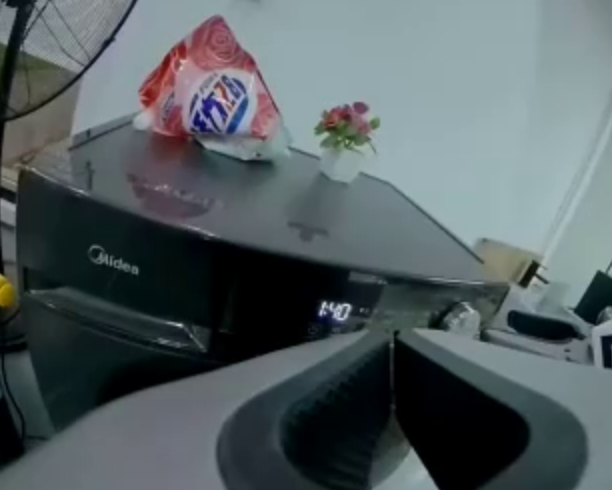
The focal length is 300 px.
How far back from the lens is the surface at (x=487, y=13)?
approx. 79.8 centimetres
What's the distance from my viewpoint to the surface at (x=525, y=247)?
approx. 149.3 centimetres
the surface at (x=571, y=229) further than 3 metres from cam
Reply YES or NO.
NO
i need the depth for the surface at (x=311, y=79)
approx. 87.8 centimetres
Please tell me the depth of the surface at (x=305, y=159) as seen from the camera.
approx. 66.3 centimetres
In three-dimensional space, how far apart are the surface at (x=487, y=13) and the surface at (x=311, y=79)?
approx. 76.2 centimetres
